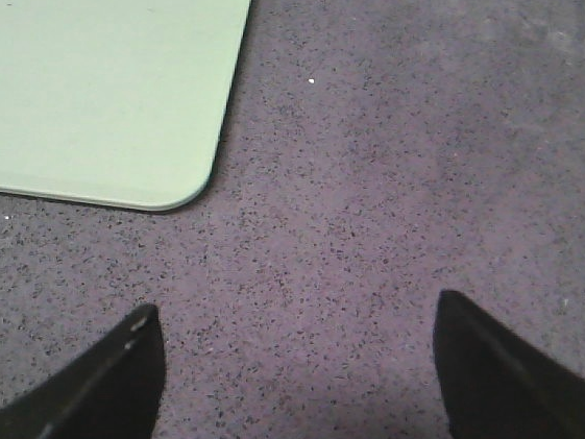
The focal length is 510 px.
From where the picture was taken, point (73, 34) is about 40.5 cm away.
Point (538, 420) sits 7.2 cm from the camera.
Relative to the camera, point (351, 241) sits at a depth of 32.4 cm.
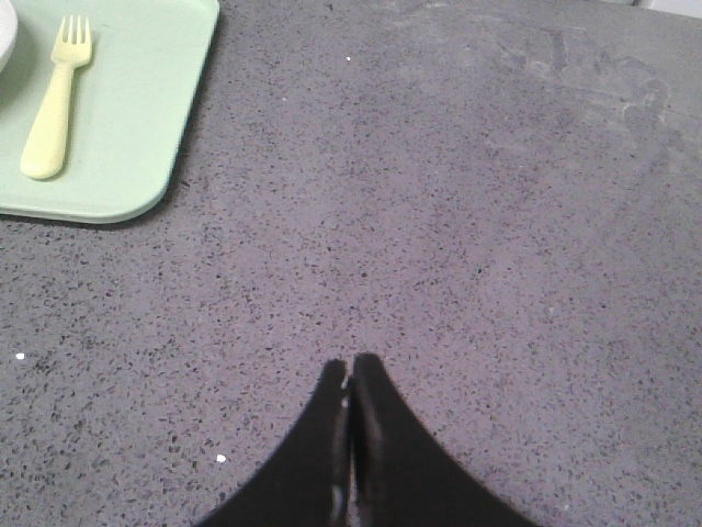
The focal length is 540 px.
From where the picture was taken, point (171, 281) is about 28.6 cm away.
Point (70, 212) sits 28.9 cm from the camera.
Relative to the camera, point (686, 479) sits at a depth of 26.0 cm.
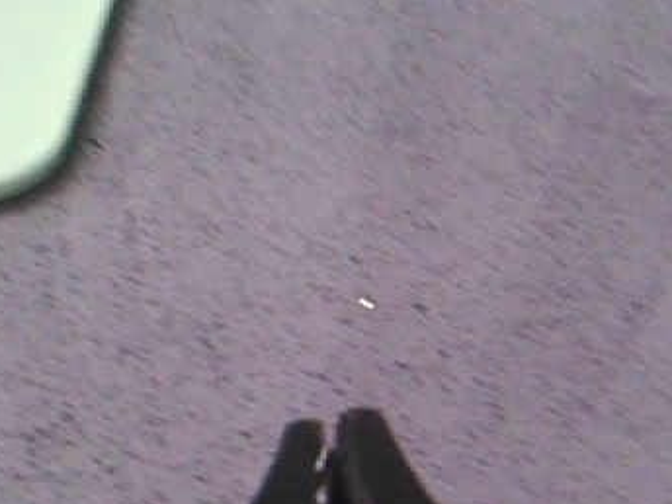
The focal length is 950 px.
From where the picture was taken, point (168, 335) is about 27.6 cm away.
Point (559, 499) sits 25.6 cm from the camera.
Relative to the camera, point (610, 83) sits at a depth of 39.3 cm.
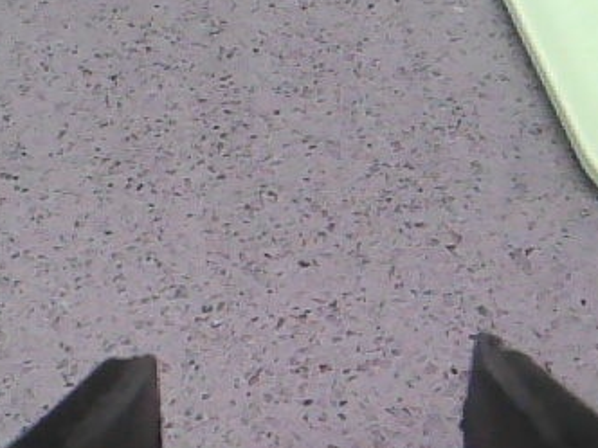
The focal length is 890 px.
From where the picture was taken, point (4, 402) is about 23.9 cm away.
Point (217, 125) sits 29.3 cm from the camera.
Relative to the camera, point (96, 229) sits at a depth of 27.0 cm.
